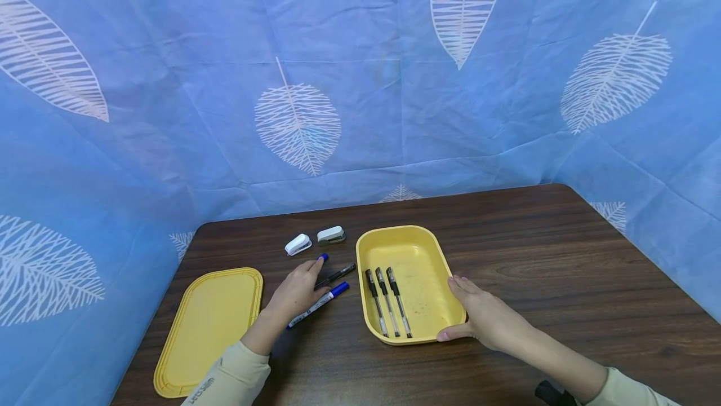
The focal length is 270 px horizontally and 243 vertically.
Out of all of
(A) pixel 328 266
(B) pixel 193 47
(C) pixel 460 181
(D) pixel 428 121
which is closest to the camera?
(B) pixel 193 47

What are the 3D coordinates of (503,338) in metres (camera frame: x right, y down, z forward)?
(0.185, 0.182, 0.328)

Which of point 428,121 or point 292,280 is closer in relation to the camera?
point 292,280

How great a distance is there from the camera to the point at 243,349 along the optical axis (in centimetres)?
37.0

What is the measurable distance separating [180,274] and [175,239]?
0.095 metres

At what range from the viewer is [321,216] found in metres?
0.710

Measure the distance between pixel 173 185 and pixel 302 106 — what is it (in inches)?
14.37

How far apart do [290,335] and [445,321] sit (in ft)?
0.928

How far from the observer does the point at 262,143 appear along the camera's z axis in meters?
0.551

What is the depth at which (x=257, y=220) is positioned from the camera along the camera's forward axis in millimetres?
715

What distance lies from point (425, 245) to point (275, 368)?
1.263ft

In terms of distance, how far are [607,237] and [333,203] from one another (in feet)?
2.018

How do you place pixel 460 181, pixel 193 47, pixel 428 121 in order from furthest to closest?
pixel 460 181 > pixel 428 121 > pixel 193 47

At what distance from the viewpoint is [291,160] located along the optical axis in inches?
23.02

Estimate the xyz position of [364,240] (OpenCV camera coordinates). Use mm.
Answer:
(28, 94, 621)

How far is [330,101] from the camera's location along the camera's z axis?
0.497 meters

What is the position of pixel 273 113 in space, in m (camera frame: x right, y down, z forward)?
(-0.149, -0.188, 0.505)

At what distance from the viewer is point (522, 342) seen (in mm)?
316

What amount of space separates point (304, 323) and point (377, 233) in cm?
25.6

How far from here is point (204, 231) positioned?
2.316ft

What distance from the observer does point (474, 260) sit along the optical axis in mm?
568

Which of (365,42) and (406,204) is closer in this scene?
(365,42)

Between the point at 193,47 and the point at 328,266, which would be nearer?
the point at 193,47
